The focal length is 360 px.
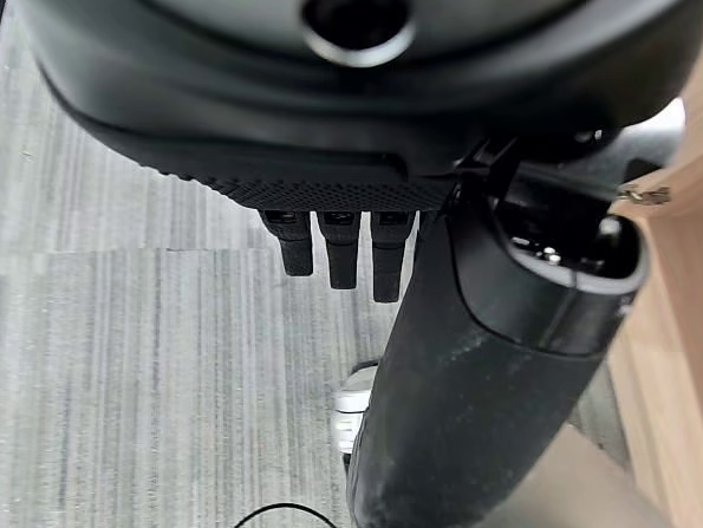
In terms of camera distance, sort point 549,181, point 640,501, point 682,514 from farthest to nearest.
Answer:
point 682,514
point 640,501
point 549,181

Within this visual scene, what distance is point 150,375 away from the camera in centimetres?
63.1

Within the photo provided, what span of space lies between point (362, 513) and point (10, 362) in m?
0.778

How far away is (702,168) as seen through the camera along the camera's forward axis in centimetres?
50.2

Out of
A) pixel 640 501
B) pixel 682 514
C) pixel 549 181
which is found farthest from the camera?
pixel 682 514

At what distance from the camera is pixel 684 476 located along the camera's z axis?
0.550 m

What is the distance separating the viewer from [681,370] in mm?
599

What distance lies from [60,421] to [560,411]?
773 mm

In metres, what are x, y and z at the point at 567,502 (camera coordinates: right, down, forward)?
(0.073, 0.081, 0.115)

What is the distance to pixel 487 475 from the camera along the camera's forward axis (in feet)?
0.222

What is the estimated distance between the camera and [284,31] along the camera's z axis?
43 mm

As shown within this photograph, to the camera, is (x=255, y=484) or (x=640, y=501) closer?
(x=640, y=501)

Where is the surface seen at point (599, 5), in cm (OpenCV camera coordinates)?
(2.6, -2.8, 3.7)

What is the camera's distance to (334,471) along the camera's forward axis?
60.3 cm

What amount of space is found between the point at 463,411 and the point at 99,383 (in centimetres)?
73.1

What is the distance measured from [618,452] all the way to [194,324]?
0.804 metres

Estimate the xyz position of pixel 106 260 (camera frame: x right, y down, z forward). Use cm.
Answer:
(-44.3, -0.6, 68.6)

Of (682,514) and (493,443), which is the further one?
(682,514)

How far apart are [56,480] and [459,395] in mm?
768

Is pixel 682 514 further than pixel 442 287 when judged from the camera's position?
Yes

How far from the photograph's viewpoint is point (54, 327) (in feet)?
2.118

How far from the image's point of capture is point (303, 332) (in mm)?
663

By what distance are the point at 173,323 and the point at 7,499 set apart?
0.345 metres
